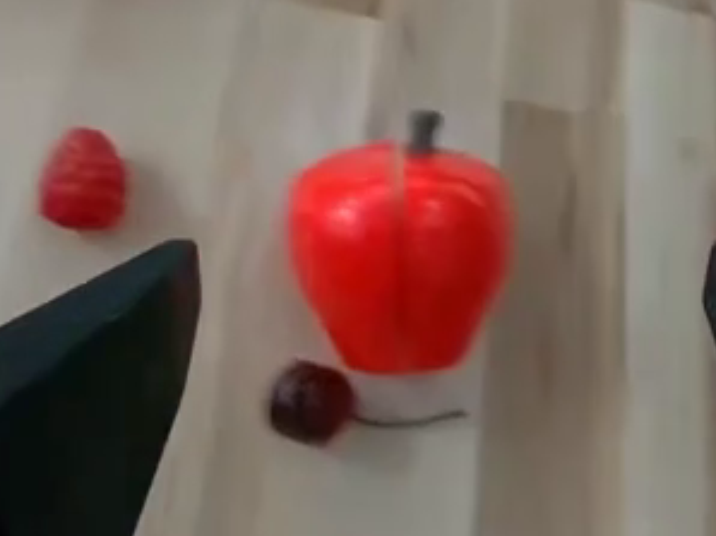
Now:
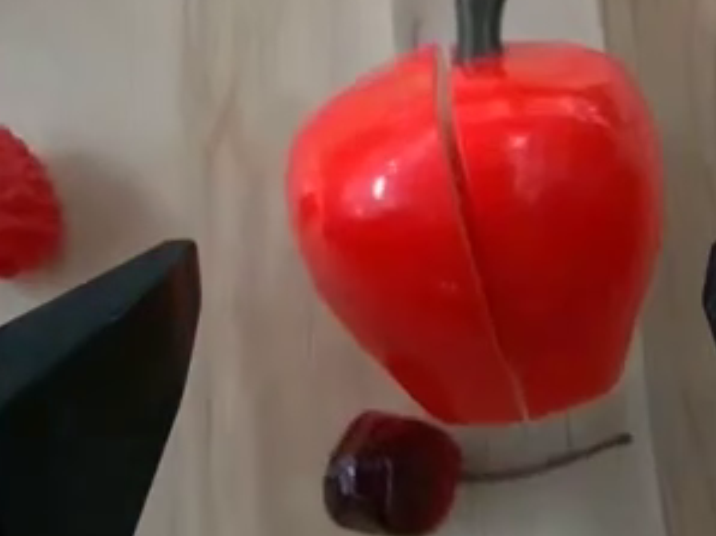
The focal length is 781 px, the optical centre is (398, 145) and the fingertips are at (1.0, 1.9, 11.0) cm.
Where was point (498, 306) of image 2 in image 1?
[402, 297]
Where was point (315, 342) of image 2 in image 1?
[277, 303]
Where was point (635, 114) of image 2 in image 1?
[503, 203]
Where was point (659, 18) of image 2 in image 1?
[537, 151]
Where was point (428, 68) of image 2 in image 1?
[386, 153]
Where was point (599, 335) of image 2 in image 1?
[457, 327]
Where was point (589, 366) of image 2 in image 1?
[447, 346]
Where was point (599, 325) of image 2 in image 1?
[458, 321]
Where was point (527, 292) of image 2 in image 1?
[420, 292]
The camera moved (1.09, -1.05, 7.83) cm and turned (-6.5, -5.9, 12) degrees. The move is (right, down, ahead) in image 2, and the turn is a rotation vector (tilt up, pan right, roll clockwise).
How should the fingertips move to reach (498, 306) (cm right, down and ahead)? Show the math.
Same point in image 1: (402, 297)
Lens distortion: small
Without the rotation = (402, 297) rotated by (6.5, 5.9, -12) degrees = (504, 196)
Disparity in y = 196 - 306 = -110 px
Pixels from centre = 196 - 145 = 51 px
Depth = (focal length · move down - pixels from centre · move ahead) / disparity = (781 · (-1.05) - 51 · 7.83) / (-110) = (-820.05 - 399.33) / (-110) = -1219.38 / (-110) = 11.1 cm
Right of the camera = (x - centre x) · depth / focal length = (498 - 398) · 11.1 / 781 = 1.4 cm
Down from the camera = (y - centre y) · depth / focal length = (306 - 145) · 11.1 / 781 = 2.3 cm
Offset = (right, down, depth) - fingertips = (1.4, 2.3, 11.1) - (1.0, 1.9, 11.0) = (0.4, 0.4, 0.1) cm
Between the fingers? yes
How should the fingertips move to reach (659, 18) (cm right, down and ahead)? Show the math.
Same point in image 1: (537, 151)
Lens distortion: small
Without the rotation = (537, 151) rotated by (6.5, 5.9, -12) degrees = (611, 23)
Disparity in x = 611 - 659 = -48 px
Pixels from centre = 611 - 398 = 213 px
Depth = (focal length · move right - pixels from centre · move ahead) / disparity = (781 · 1.09 - 213 · 7.83) / (-48) = (851.29 - 1667.79) / (-48) = -816.5 / (-48) = 17.0 cm
Right of the camera = (x - centre x) · depth / focal length = (659 - 398) · 17.0 / 781 = 5.7 cm
Down from the camera = (y - centre y) · depth / focal length = (18 - 145) · 17.0 / 781 = -2.8 cm
Offset = (right, down, depth) - fingertips = (5.7, -2.8, 17.0) - (1.0, 1.9, 11.0) = (4.7, -4.7, 6.0) cm
Between the fingers? no
